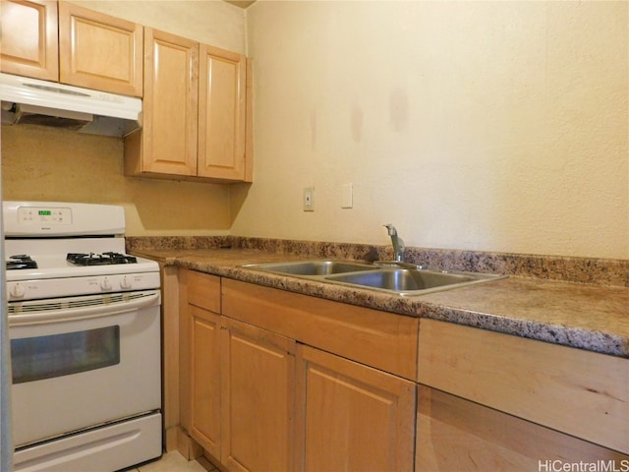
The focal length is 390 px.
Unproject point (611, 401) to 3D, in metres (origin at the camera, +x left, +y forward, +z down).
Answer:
(-0.47, 0.62, 0.26)

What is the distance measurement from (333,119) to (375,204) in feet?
1.62

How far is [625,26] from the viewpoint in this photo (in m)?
1.08

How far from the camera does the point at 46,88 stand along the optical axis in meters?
1.66

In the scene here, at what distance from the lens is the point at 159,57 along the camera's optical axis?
2.02 metres

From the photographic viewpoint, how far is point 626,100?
1081 mm

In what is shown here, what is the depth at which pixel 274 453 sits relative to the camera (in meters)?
1.28

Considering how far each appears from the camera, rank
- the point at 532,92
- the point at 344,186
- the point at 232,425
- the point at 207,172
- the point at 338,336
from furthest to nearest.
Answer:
1. the point at 207,172
2. the point at 344,186
3. the point at 232,425
4. the point at 532,92
5. the point at 338,336

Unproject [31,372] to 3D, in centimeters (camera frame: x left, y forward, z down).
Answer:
(103, 143, 49)

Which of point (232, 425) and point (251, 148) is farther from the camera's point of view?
point (251, 148)

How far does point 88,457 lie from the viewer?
5.20 ft

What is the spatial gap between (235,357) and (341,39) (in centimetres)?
150

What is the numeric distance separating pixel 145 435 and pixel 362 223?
133cm

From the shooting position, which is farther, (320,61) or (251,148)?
(251,148)

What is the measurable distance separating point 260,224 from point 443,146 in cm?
123

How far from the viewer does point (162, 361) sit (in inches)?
71.2

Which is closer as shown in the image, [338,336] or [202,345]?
[338,336]

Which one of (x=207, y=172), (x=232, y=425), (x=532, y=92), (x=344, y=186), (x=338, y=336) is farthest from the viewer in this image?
(x=207, y=172)

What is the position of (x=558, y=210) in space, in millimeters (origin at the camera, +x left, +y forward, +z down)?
(-746, 1204, -77)

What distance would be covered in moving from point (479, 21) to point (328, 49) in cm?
77

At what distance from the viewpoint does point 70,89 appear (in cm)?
173

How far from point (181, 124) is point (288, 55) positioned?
0.70 meters

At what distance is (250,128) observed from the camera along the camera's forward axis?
2398 mm
